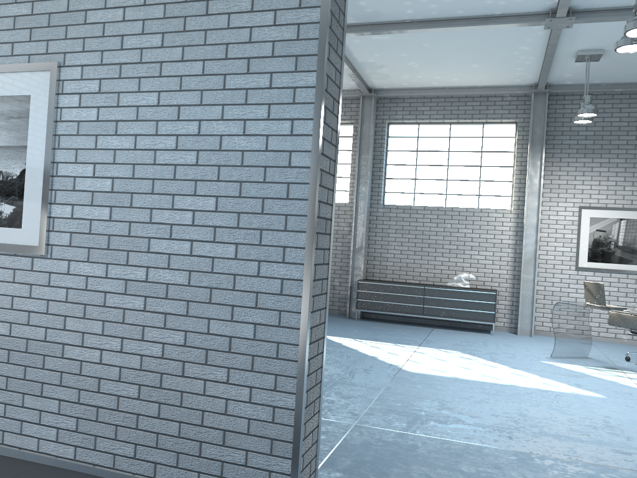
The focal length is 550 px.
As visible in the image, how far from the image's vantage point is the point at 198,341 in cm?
260

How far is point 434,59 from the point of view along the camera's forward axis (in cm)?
793

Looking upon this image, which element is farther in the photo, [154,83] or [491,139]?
[491,139]

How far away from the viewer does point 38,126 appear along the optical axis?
2905 millimetres

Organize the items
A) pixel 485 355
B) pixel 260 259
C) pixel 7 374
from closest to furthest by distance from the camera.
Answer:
pixel 260 259
pixel 7 374
pixel 485 355

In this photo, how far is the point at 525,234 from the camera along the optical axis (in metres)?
8.81

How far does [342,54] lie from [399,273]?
23.6 feet

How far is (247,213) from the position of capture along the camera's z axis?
2539mm

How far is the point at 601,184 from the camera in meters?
8.69

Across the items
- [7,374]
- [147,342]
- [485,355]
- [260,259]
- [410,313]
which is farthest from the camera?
[410,313]

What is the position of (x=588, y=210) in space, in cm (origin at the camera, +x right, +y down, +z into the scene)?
(427, -46, 873)

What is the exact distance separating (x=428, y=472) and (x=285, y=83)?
2.26m

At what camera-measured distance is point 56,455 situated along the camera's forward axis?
2831 millimetres

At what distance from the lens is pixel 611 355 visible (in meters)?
7.47

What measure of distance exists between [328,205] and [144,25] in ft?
4.21

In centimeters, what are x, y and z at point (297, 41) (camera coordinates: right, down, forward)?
(-9, -89, 249)

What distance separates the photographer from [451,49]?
7498mm

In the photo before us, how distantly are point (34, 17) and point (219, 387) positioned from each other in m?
2.19

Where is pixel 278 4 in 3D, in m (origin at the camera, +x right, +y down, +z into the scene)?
(-0.18, -1.07, 2.52)

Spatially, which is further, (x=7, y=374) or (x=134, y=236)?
(x=7, y=374)

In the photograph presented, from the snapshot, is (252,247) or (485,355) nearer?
(252,247)

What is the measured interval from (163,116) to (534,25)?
515 centimetres

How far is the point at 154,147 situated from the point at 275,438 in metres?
1.49
